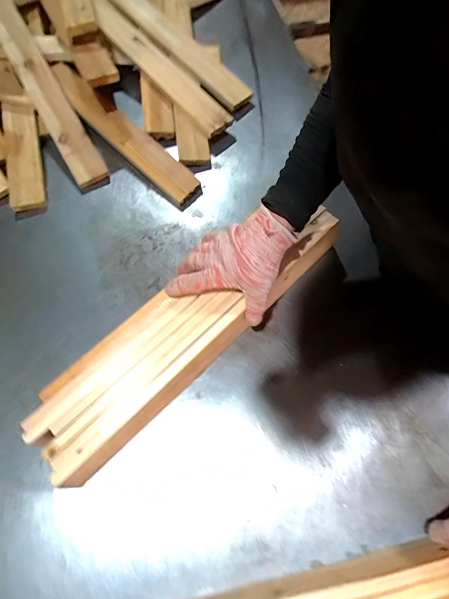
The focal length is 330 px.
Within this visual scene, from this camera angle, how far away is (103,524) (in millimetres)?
398

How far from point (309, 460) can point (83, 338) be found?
0.363 m

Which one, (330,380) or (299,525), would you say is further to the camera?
(330,380)

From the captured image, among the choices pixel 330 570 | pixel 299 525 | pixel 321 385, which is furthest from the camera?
pixel 321 385

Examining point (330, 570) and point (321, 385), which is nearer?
point (330, 570)

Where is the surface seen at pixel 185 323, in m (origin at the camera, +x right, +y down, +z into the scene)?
(-0.052, 0.032, 0.440)

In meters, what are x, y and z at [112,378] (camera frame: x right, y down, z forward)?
(-0.140, 0.099, 0.414)

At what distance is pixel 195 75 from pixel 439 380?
72.3cm

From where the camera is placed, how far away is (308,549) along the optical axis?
37.4 cm

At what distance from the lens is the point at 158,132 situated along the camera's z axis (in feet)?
2.182

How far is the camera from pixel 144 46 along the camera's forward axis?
2.145 feet

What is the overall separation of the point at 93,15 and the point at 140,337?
665mm

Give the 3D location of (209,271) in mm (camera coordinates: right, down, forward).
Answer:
(-19, -36, 433)

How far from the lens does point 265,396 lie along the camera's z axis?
1.481 feet

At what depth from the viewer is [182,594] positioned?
1.190 feet

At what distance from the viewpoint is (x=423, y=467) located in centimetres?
40.5

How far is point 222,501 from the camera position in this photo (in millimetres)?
401

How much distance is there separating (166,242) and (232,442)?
13.34 inches

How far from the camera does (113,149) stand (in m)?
0.725

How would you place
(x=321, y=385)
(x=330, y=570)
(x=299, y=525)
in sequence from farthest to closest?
(x=321, y=385)
(x=299, y=525)
(x=330, y=570)

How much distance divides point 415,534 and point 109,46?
96.4 cm
